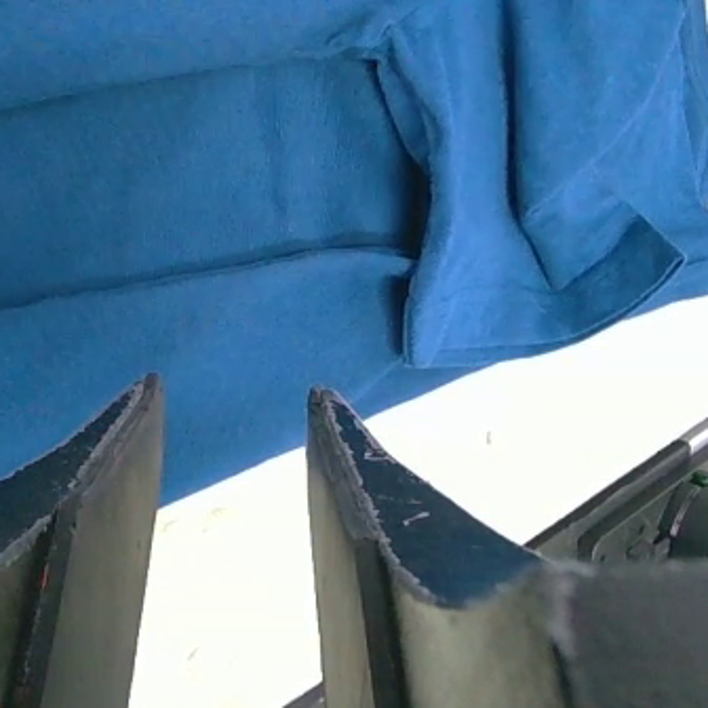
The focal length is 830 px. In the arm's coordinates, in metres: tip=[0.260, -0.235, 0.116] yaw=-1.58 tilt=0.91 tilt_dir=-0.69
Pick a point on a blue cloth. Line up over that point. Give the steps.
Blue cloth: at (9, 108)
Spot straight below the gripper: (29, 309)
Error right in the image ~ -0.001 m
Error up in the image ~ 0.052 m
Image right, in the arm's axes = (cos(yaw), sin(yaw)) = (cos(-1.58), sin(-1.58)) = (-0.009, -1.000)
Image up, in the arm's axes = (-sin(yaw), cos(yaw)) = (1.000, -0.009)
Move = error right * image right + error up * image up = -0.001 * (-0.009, -1.000) + 0.052 * (1.000, -0.009) = (0.052, 0.001) m
Goal = tip + move = (0.260, -0.235) + (0.052, 0.001) = (0.312, -0.234) m
Distance to move = sqrt(0.052**2 + 0.001**2) = 0.052 m
Lined up before the move (within 0.02 m)? 0.052 >= 0.02, so no
